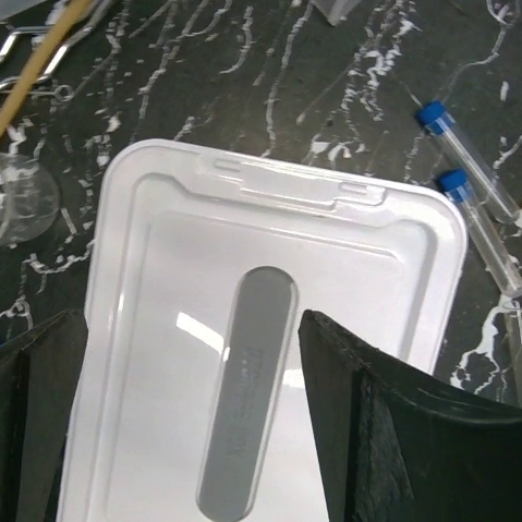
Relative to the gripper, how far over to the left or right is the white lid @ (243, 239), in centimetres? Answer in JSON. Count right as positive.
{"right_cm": 2.6}
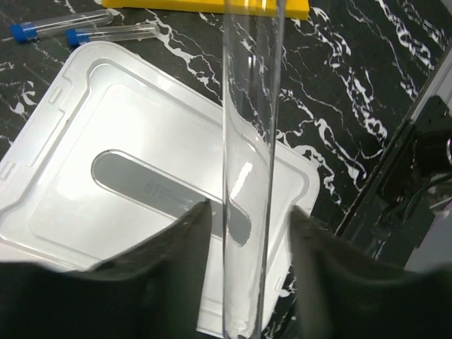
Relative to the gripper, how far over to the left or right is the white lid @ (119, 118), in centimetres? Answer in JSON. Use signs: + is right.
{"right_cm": -12.1}
